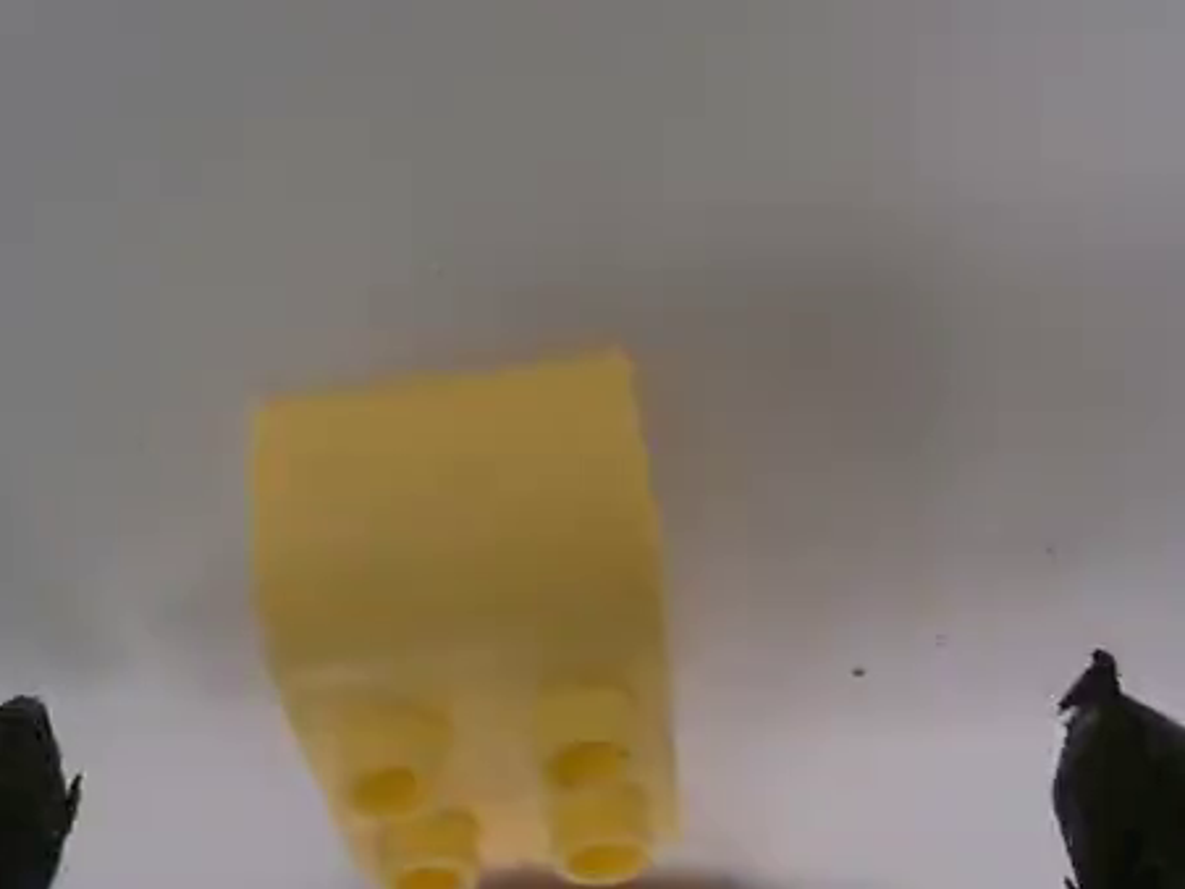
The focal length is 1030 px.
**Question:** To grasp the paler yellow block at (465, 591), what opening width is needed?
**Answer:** Looks like 3.2 cm.

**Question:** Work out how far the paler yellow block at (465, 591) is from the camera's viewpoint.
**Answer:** About 8.1 cm from the camera.

